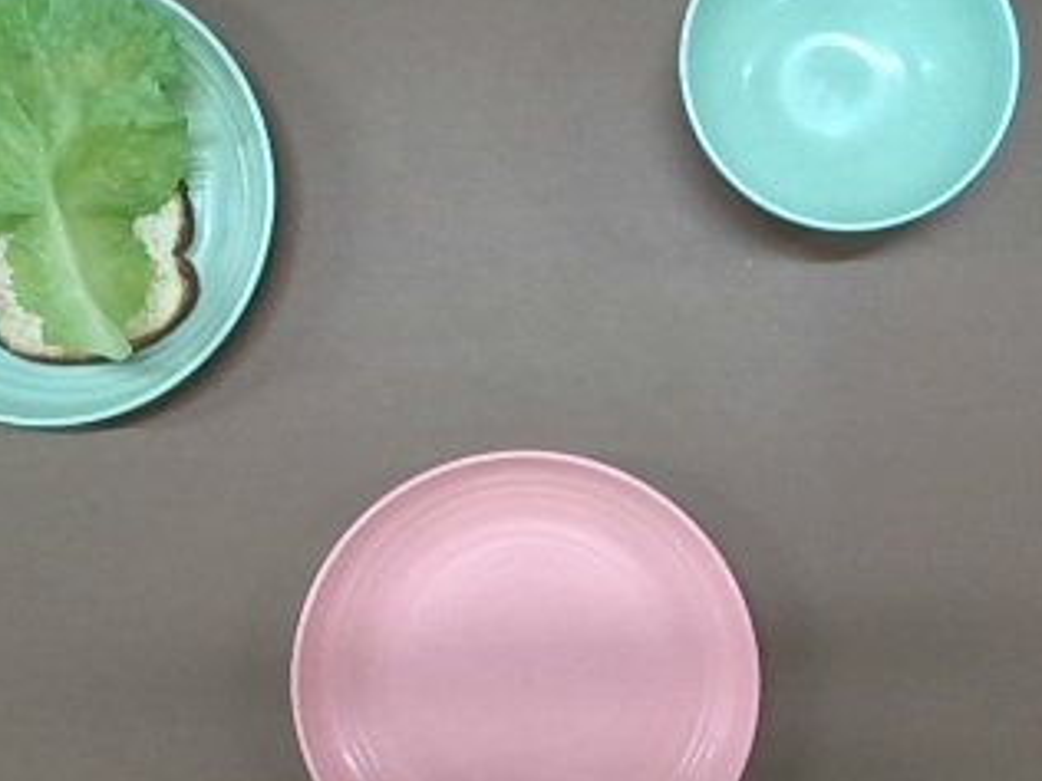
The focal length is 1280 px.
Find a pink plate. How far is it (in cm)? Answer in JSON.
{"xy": [525, 650], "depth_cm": 56.0}
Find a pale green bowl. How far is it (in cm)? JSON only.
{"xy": [849, 51], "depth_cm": 55.2}
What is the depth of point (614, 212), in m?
0.562
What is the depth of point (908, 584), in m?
0.557
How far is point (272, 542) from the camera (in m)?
0.566
